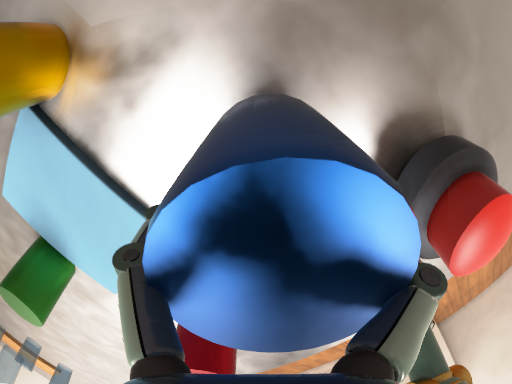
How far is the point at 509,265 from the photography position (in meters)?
1.739

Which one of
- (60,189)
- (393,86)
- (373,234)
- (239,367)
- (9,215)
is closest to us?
(373,234)

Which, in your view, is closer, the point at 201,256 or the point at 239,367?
the point at 201,256

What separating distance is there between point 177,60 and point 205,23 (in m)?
0.029

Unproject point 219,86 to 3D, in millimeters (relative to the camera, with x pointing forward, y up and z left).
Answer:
(142, 66, 23)

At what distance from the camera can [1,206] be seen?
0.618ft

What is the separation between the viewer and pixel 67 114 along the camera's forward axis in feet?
0.476

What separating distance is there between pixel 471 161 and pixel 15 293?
1.280ft

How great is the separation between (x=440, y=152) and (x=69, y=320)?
55.2cm

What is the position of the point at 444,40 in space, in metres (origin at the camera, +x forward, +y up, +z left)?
(0.117, 0.112, -0.139)

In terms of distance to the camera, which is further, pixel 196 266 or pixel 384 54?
pixel 384 54

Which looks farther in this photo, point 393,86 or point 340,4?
point 393,86

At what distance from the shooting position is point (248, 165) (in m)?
0.036

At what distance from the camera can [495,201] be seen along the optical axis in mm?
93

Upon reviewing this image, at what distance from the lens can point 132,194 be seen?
0.180 meters

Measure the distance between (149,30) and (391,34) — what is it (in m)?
0.158

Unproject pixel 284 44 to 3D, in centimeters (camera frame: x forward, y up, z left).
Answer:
(12.9, 9.0, -1.7)

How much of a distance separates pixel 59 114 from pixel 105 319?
29.7 centimetres

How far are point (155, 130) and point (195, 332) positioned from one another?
5.35 inches

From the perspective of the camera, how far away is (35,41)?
87 millimetres

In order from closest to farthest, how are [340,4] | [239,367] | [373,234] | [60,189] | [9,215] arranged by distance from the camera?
[373,234] → [340,4] → [60,189] → [9,215] → [239,367]

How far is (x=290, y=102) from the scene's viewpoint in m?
0.083

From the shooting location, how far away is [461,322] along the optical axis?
1.917 meters
